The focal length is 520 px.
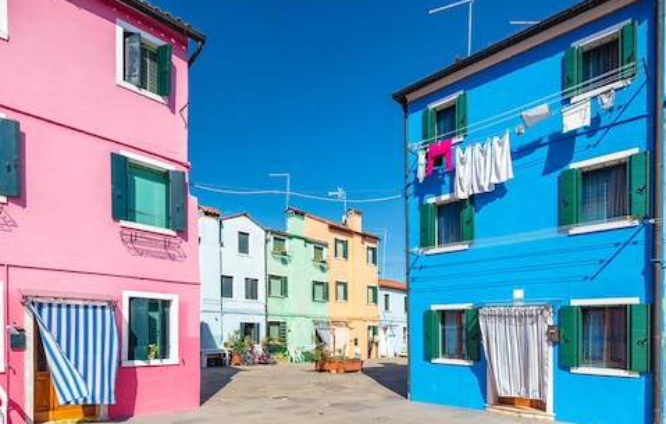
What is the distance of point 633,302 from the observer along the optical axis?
10.4 metres

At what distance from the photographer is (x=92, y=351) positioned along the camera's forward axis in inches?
409

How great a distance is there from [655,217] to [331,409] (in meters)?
8.33

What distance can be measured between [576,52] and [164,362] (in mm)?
11731

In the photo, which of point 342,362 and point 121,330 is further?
point 342,362

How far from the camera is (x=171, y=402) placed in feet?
39.7

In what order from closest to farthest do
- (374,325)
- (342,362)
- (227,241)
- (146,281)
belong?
(146,281) < (342,362) < (227,241) < (374,325)

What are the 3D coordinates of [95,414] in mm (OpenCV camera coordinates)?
(-4984, 4257, 10717)

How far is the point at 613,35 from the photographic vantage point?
11303 mm

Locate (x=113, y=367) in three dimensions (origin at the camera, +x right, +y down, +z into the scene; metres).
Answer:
(-4.58, 3.25, 10.67)

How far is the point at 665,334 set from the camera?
32.7 ft

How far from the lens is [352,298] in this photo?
36541 mm

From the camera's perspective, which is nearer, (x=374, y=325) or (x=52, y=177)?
(x=52, y=177)

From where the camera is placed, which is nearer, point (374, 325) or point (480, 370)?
point (480, 370)

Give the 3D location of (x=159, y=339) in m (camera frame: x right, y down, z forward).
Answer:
(-4.09, 3.01, 12.09)

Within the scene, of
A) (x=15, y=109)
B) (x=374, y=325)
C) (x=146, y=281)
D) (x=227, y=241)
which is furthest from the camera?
(x=374, y=325)

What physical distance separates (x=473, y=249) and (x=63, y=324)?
9689mm

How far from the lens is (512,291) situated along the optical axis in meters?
12.6

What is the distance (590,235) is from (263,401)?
30.6 feet

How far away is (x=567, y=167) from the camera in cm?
1176

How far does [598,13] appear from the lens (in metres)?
11.5

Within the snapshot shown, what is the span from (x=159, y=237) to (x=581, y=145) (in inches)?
389

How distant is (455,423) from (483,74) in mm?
8706
